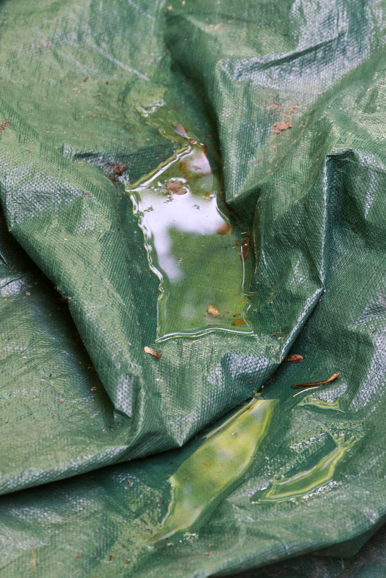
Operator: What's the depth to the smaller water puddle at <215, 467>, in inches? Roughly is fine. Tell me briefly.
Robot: Roughly 17in.
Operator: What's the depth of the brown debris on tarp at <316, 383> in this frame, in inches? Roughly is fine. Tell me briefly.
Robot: About 18in from the camera.
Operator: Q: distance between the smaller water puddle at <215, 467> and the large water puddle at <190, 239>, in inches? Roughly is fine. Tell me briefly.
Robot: Around 8in.
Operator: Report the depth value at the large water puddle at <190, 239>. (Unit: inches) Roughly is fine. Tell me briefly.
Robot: Depth: 21in.
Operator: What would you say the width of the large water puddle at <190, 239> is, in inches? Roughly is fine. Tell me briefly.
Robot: Maybe 3in.
